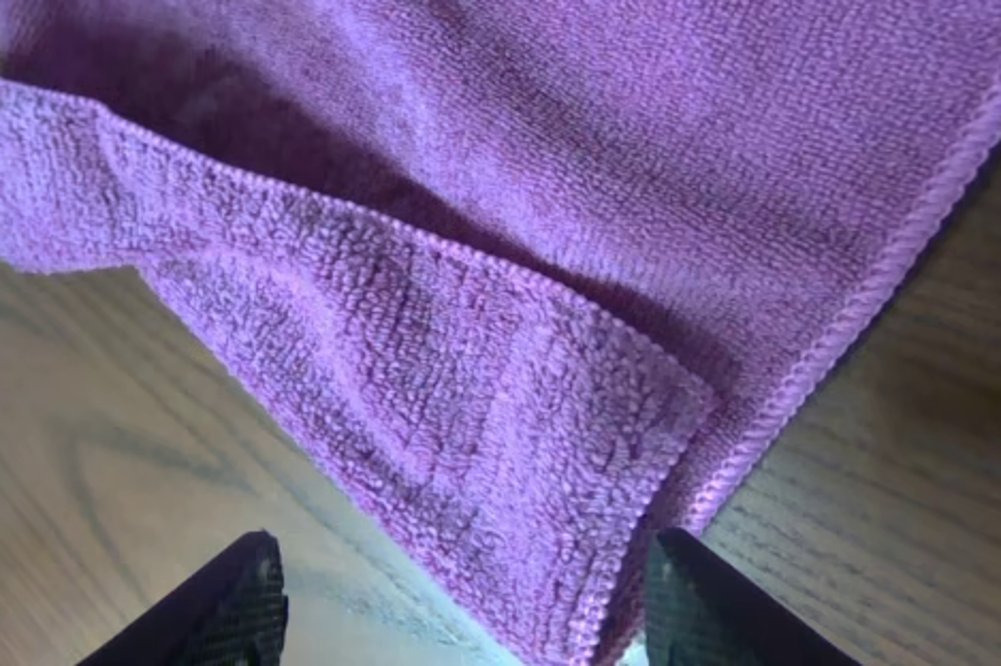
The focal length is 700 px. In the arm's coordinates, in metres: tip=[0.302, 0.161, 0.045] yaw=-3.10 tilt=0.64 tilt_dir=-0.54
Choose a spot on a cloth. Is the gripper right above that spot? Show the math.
Cloth: at (526, 193)
Going straight down, the gripper lands at: (575, 496)
Gap right in the picture ≈ -0.014 m
Gap up in the picture ≈ 0.058 m
Picture right, in the arm's axes = (cos(yaw), sin(yaw)) = (cos(-3.10), sin(-3.10)) = (-0.999, -0.042)
Picture up, in the arm's axes = (-sin(yaw), cos(yaw)) = (0.042, -0.999)
Move = gap right × picture right + gap up × picture up = -0.014 × (-0.999, -0.042) + 0.058 × (0.042, -0.999) = (0.016, -0.057) m
New position = tip + move = (0.302, 0.161) + (0.016, -0.057) = (0.318, 0.104) m
Distance to move = √(0.016² + (-0.057)²) = 0.059 m
Lined up (within 0.02 m)? 0.059 ≥ 0.02, so no
